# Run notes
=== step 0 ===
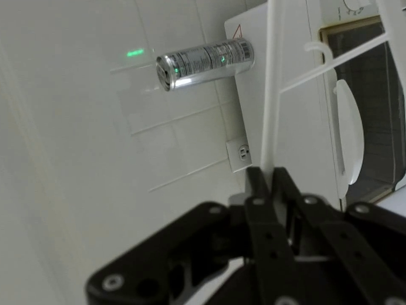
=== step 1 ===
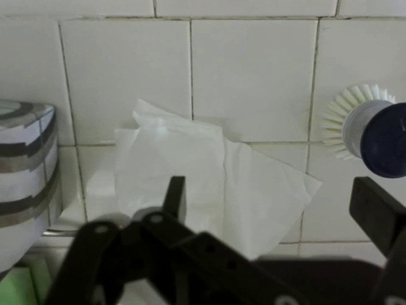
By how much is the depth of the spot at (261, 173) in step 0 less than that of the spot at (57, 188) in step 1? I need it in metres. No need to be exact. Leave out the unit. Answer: 0.14
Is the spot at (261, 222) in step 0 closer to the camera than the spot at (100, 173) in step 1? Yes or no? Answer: Yes
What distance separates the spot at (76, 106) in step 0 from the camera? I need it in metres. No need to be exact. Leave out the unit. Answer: 0.53
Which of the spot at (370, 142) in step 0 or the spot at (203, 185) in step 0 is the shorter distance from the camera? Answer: spot at (370, 142) in step 0
